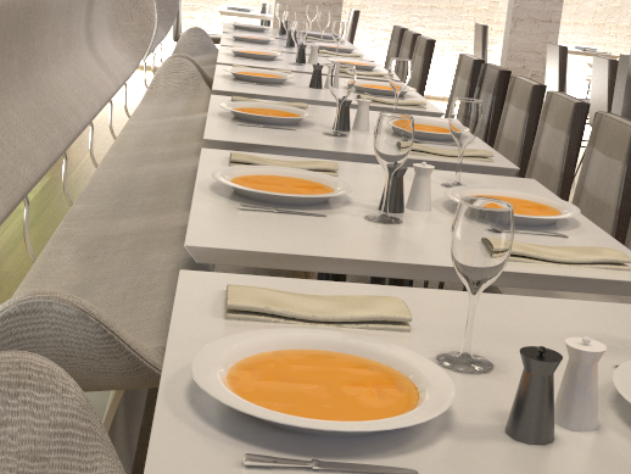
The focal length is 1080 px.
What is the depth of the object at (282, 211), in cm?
227.4
